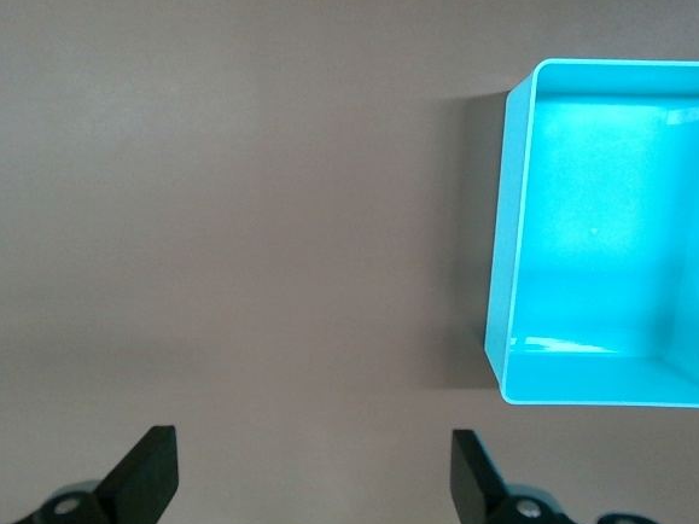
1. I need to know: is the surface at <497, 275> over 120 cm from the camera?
No
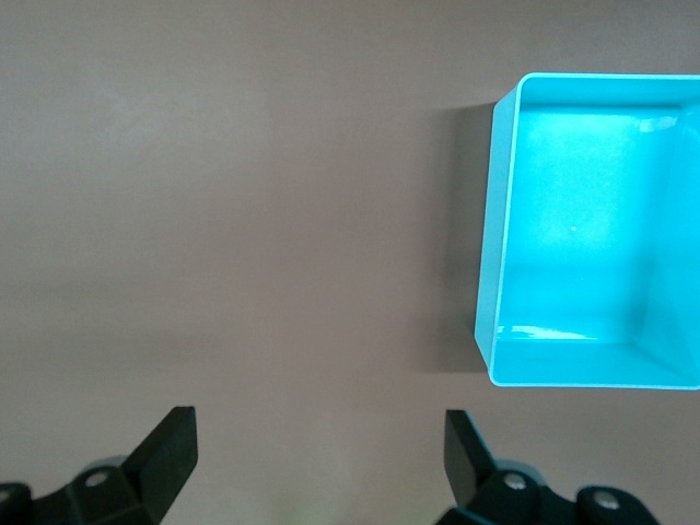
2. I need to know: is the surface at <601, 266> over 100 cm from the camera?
No
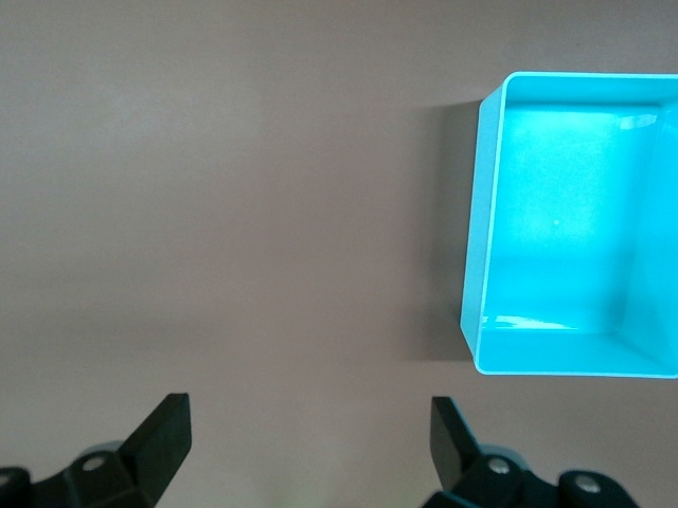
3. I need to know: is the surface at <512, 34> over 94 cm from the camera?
No
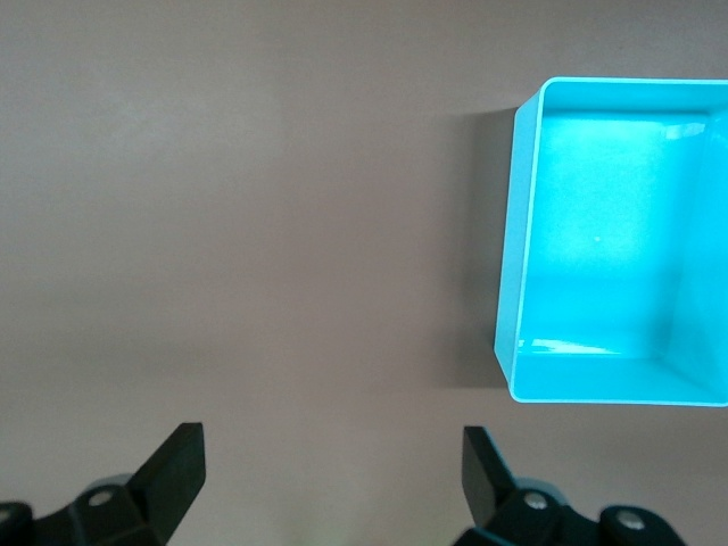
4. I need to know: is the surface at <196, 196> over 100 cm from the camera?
No
